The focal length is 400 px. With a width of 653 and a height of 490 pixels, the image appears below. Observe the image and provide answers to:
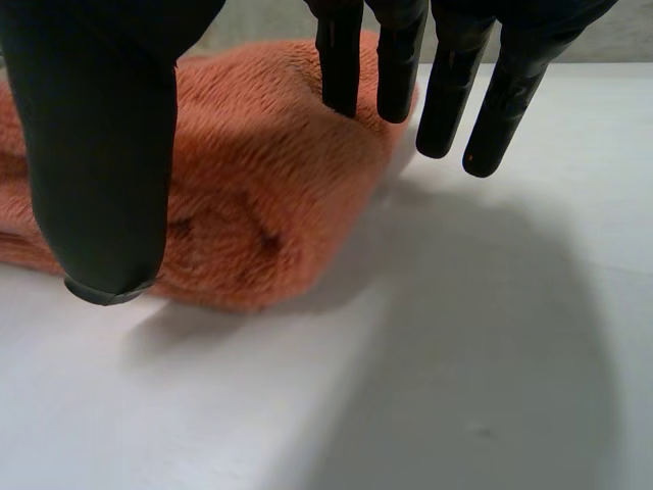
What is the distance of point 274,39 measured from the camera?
76.2 centimetres

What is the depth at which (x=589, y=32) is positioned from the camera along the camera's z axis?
20.51 inches

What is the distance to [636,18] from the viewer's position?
1.615 ft
